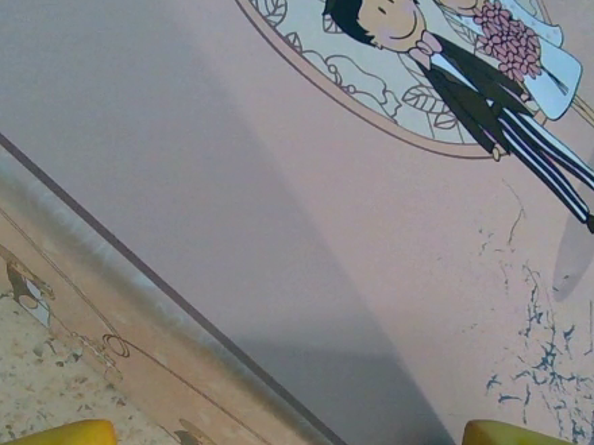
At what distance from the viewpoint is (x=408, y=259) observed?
0.357ft

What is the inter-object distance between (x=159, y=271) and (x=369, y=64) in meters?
0.074

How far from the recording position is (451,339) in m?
0.105

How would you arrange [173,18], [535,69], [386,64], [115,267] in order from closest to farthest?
1. [115,267]
2. [173,18]
3. [386,64]
4. [535,69]

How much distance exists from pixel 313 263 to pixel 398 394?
0.029 m

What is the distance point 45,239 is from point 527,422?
99mm

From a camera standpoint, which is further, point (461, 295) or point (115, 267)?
point (461, 295)

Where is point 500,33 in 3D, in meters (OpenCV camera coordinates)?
(0.059, -0.055, 0.158)

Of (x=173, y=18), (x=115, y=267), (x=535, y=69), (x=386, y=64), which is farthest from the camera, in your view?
(x=535, y=69)

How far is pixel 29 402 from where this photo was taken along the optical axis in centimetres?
14.0

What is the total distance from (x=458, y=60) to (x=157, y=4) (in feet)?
0.262

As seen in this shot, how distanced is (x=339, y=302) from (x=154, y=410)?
7.1cm

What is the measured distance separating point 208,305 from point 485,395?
0.058m

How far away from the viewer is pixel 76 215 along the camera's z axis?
0.277 ft

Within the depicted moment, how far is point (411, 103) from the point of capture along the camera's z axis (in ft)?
0.421

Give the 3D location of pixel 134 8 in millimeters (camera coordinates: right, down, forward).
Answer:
(-32, -42, 105)

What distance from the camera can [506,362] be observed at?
4.28 inches

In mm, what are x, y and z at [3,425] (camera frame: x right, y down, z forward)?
(-79, 55, 135)

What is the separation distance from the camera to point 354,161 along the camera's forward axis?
0.113 metres

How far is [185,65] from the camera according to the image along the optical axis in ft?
0.344

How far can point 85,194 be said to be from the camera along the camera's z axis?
0.282 feet

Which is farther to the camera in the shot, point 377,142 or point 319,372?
point 377,142

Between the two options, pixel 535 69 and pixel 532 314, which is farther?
pixel 535 69
